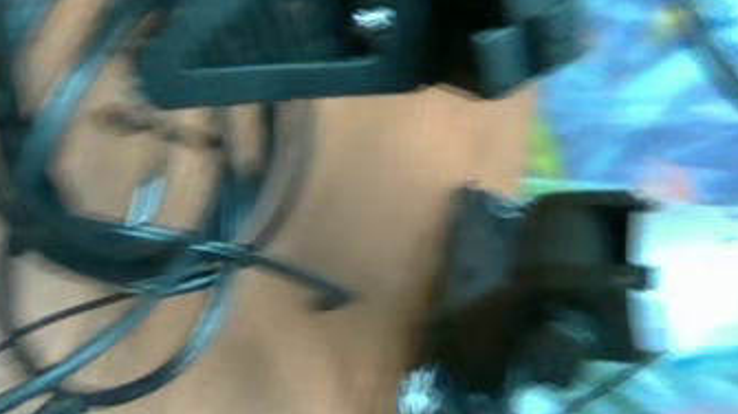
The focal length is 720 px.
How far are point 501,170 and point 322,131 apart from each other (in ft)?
0.563

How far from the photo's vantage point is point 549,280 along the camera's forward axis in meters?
0.368

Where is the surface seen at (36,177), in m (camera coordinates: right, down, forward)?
(-0.075, -0.007, 0.151)

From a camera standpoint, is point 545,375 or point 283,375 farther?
point 283,375

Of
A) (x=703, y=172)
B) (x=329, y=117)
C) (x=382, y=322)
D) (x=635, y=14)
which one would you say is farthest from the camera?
(x=703, y=172)

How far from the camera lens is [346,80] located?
18.9cm

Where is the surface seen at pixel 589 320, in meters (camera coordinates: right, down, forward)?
(0.104, 0.054, 0.367)

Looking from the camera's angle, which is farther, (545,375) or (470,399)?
(470,399)

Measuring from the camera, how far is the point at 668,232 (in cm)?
37.0

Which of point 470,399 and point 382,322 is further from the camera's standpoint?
point 382,322

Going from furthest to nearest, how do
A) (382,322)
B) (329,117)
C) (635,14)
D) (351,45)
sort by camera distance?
(635,14)
(329,117)
(382,322)
(351,45)

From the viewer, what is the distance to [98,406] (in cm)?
36.6

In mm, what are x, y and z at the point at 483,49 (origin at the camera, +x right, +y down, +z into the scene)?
(27, -39, 180)

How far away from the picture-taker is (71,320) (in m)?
0.383

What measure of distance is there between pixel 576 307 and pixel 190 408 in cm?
21.1

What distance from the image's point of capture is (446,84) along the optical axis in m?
0.200

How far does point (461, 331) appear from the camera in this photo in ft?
1.445

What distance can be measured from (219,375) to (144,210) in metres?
0.113

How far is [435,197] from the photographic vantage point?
58.0 cm

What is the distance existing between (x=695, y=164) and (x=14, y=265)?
36.43 inches

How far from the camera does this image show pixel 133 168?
1.475ft

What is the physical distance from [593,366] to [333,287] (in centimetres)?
17.3
